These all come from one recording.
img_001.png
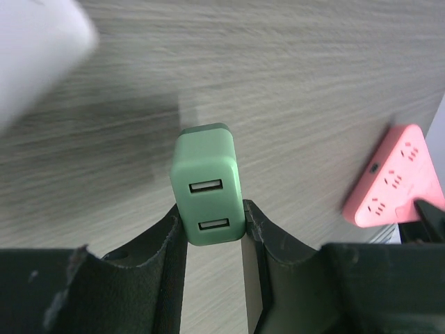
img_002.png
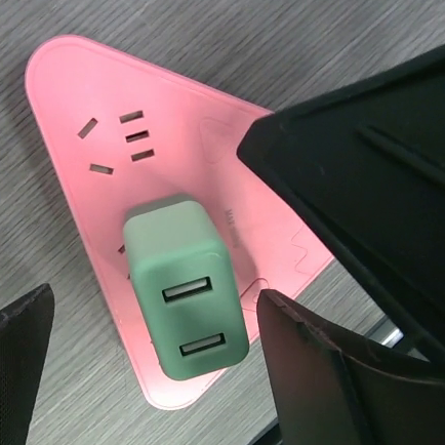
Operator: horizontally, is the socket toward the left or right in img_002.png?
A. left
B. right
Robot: A. left
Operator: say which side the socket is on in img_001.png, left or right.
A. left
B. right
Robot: B. right
